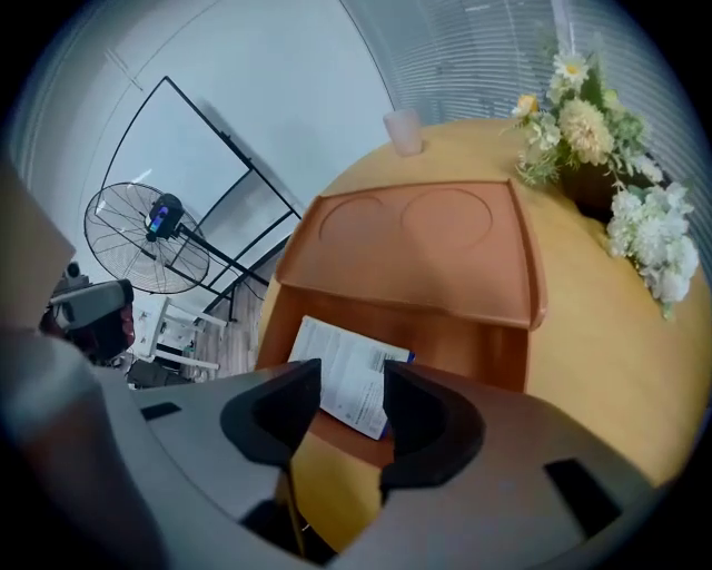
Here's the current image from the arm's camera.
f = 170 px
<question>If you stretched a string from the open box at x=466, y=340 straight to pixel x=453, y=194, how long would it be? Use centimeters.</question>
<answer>Straight line: 15 cm.</answer>
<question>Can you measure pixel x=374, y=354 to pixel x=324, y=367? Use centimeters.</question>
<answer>approx 6 cm</answer>
